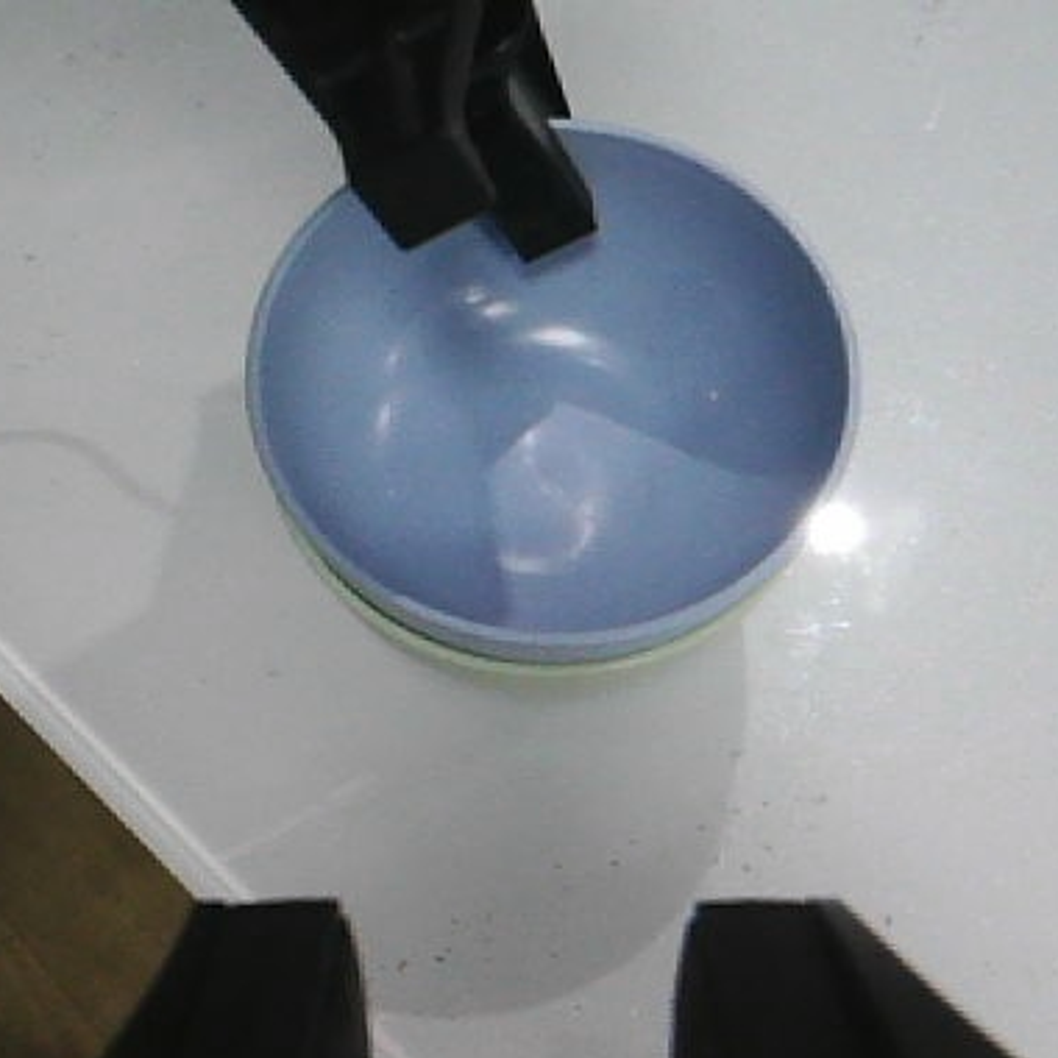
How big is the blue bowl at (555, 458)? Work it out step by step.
True span ≈ 13.7 cm
Edge pixels: (275, 488), (840, 316)
Span in the image = √((840 − 275)² + (488 − 316)²) = 591 px
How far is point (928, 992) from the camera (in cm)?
9.4
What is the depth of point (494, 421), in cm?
38.0
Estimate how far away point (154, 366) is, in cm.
42.1
